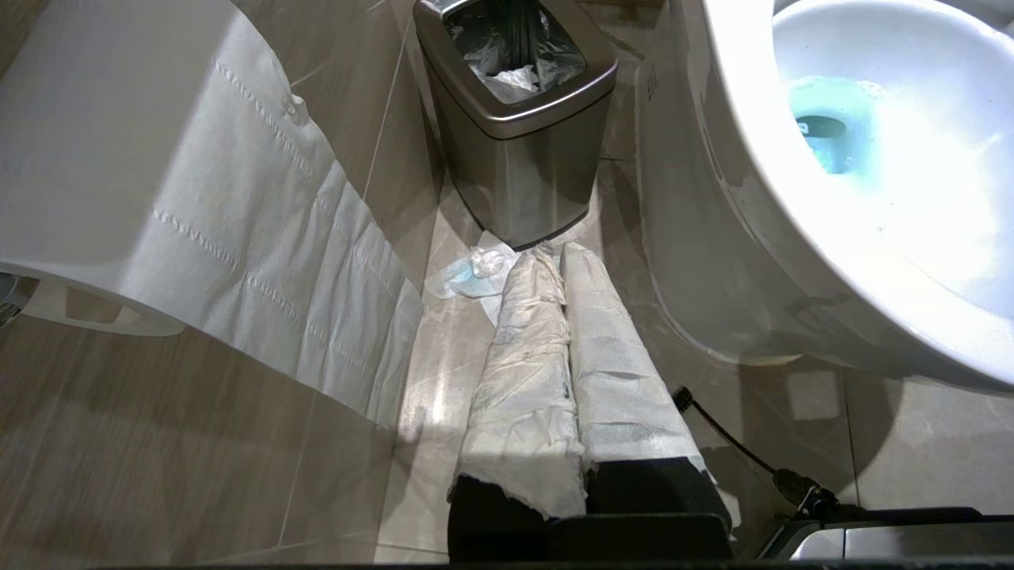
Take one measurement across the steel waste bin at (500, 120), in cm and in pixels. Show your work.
Physical size ≈ 23.1 cm
Endpoints: (439, 129), (610, 104)
Size in pixels = √((610 − 439)² + (129 − 104)²) = 173 px
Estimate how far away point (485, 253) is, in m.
0.841
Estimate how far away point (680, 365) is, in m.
0.740
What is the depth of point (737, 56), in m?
0.423
